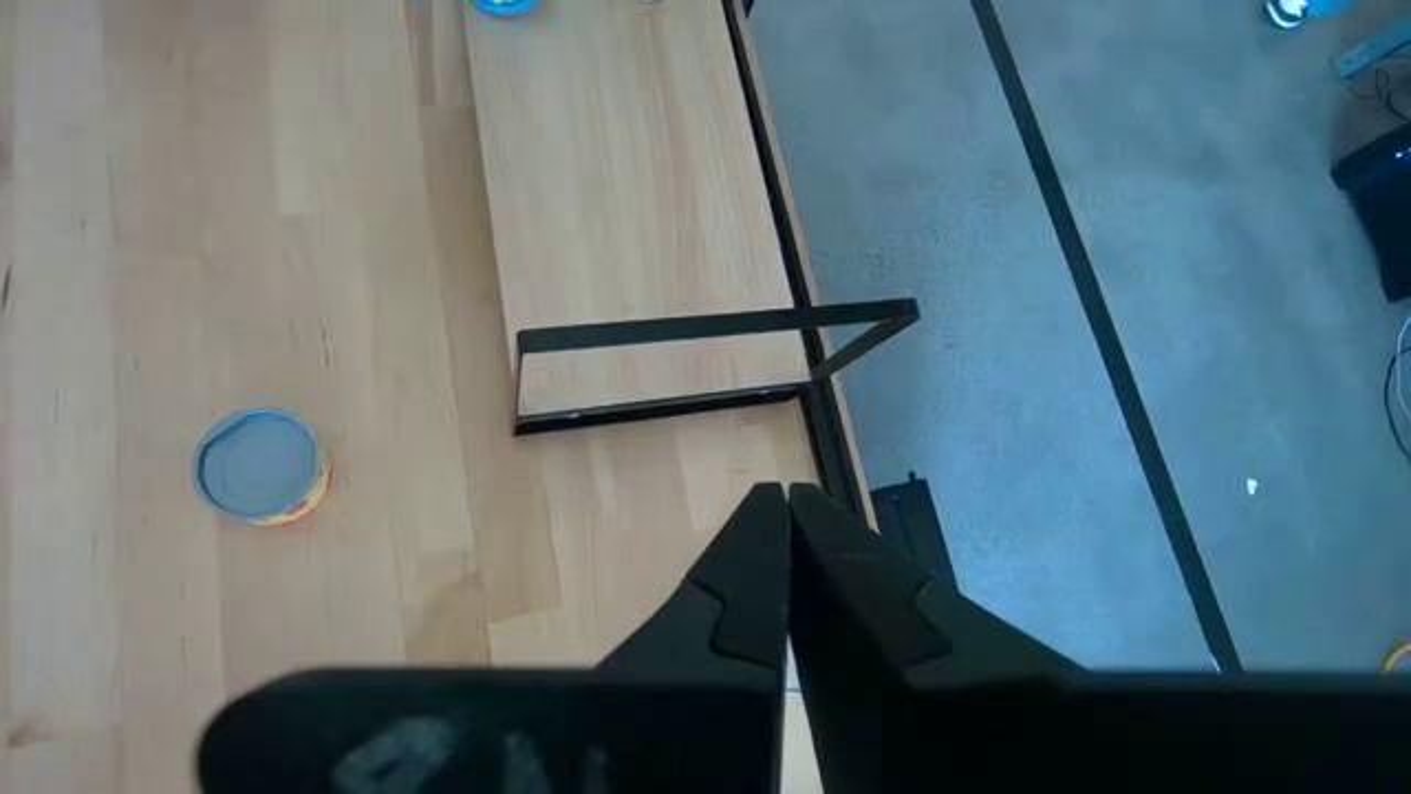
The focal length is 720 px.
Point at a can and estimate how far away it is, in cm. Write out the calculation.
Pixel: (256, 464)
Endpoints: (232, 414), (286, 523)
Span in the image = √((286 − 232)² + (523 − 414)²) = 122 px
Actual span ≈ 6.9 cm
Depth = focal length × actual span ÷ span in the image = 720 × 6.9 ÷ 122 = 40.7 cm
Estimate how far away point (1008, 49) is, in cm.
196.8
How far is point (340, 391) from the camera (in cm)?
45.0
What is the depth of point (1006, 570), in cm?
151.3
